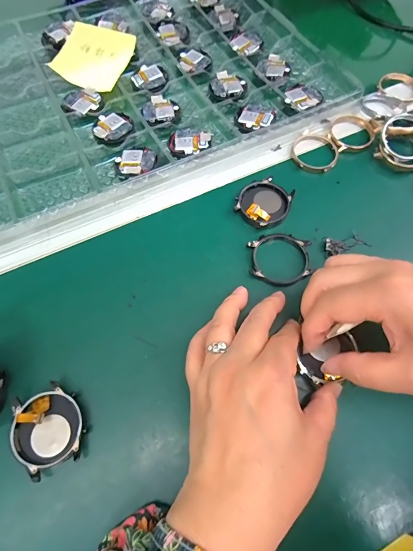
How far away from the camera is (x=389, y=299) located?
180mm

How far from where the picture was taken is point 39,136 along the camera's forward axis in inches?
13.28

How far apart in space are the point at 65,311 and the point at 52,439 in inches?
3.52

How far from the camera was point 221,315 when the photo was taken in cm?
22.5

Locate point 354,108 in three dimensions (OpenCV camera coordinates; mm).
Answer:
(160, -180, 351)

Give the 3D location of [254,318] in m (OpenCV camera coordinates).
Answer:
(0.032, 0.028, 0.216)

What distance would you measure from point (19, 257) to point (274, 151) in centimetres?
25.5

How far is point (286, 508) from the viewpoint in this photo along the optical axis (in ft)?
0.516

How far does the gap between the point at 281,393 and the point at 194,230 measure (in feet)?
0.520

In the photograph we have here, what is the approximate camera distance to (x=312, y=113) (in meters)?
0.346

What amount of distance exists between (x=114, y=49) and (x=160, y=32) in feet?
0.264

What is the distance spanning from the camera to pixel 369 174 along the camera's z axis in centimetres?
32.1

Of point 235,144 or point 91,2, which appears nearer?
point 235,144

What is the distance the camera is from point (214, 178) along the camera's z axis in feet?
1.025

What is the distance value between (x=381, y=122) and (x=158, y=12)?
321 mm

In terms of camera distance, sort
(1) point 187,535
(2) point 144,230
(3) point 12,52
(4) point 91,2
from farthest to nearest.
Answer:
(4) point 91,2, (3) point 12,52, (2) point 144,230, (1) point 187,535

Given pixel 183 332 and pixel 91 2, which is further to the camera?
pixel 91 2

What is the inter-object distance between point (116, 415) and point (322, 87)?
1.273ft

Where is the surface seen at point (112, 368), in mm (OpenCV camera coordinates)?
(-67, 67, 234)

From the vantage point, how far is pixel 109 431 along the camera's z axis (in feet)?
0.728

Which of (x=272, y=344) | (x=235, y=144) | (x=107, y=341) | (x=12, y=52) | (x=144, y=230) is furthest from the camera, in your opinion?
(x=12, y=52)

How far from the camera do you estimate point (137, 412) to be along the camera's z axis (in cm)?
22.5

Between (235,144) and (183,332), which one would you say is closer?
(183,332)
